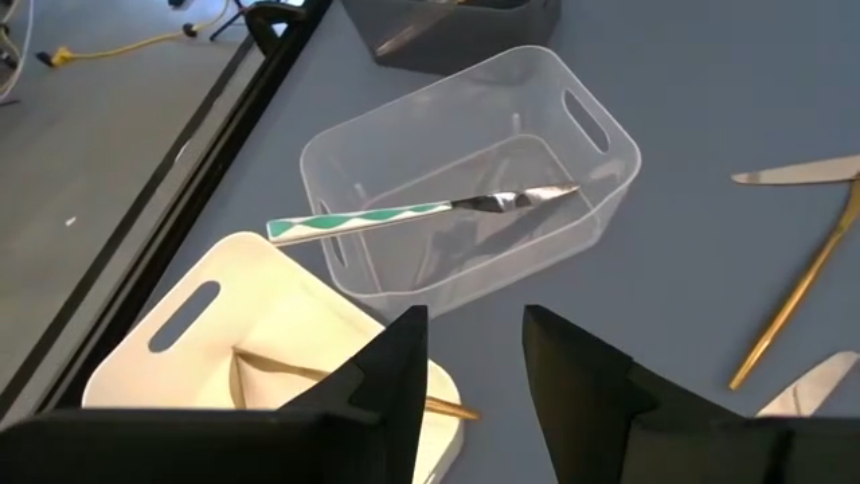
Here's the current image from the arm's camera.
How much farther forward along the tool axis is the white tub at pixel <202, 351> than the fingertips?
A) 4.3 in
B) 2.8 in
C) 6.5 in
C)
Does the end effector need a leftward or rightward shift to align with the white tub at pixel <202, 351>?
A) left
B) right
A)
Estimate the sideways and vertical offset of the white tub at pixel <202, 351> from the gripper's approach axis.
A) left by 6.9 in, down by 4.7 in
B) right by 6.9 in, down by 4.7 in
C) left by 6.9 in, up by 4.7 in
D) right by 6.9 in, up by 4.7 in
A)
